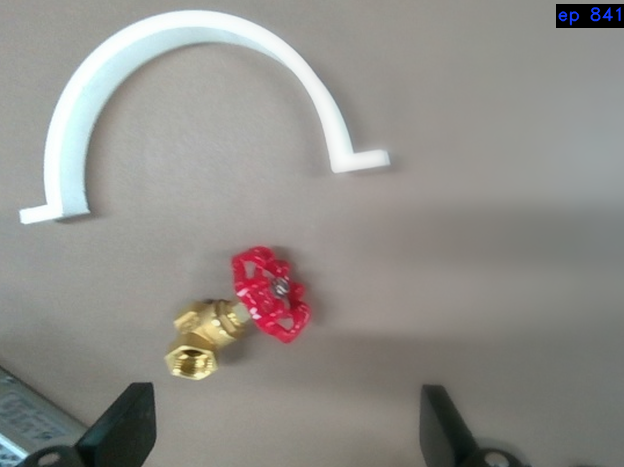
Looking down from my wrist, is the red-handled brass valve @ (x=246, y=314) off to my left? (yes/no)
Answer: Yes.
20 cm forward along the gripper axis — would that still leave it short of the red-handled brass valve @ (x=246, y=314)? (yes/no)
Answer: No.
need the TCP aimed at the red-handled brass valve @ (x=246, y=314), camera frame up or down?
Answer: Up.
